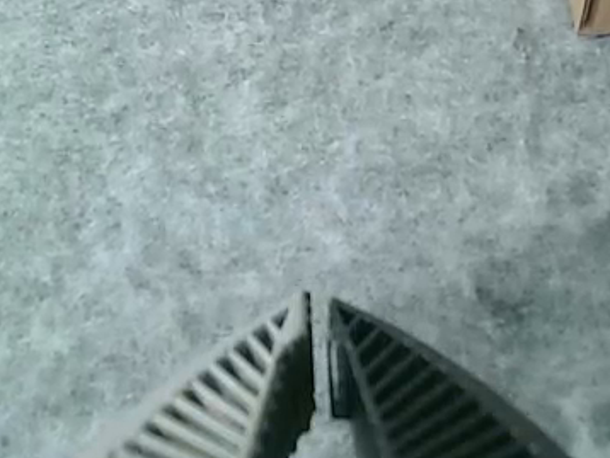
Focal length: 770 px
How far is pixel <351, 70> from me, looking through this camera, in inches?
roughly 7.6in
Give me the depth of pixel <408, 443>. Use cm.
roughly 9.4cm
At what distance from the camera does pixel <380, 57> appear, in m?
roughly 0.194m
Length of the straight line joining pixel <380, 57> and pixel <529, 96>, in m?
roughly 0.039m
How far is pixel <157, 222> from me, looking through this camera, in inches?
roughly 7.5in
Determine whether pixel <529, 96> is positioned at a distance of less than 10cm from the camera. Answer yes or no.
no
